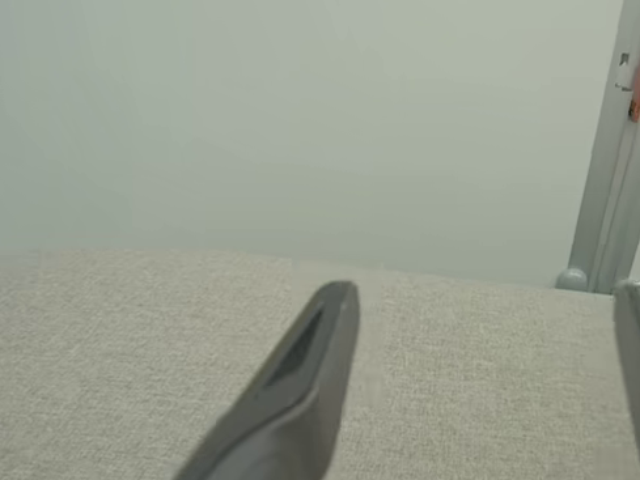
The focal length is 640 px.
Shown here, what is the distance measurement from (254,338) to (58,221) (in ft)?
1.854

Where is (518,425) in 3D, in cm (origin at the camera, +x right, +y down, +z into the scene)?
(9.7, 9.2, 30.3)

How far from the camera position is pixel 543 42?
65.8 centimetres

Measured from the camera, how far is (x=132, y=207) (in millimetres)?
838

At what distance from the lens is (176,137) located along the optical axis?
79.0 centimetres

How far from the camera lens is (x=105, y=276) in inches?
18.17

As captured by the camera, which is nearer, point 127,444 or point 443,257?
point 127,444

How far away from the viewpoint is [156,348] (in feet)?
1.233

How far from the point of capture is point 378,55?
0.702 metres

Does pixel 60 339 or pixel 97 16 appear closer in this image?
pixel 60 339

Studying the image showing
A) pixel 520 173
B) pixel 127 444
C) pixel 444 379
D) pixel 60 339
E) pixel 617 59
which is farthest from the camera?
pixel 520 173

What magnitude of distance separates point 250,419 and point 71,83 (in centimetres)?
77.8

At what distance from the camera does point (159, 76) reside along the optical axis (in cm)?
76.3

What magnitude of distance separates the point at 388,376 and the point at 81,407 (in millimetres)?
148

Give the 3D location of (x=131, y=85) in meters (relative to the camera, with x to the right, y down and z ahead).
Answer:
(-0.201, -0.170, 0.774)

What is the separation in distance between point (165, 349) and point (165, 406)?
5.0 centimetres

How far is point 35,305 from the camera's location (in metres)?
0.427

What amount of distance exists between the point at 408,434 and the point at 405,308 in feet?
0.416

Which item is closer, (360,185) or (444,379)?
(444,379)

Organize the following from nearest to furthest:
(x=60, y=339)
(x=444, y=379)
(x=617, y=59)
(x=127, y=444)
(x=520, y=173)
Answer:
(x=127, y=444) → (x=444, y=379) → (x=60, y=339) → (x=617, y=59) → (x=520, y=173)

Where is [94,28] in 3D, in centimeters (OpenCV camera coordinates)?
(-23.3, -22.6, 75.6)

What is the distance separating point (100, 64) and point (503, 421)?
0.632 meters

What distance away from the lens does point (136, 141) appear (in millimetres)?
801
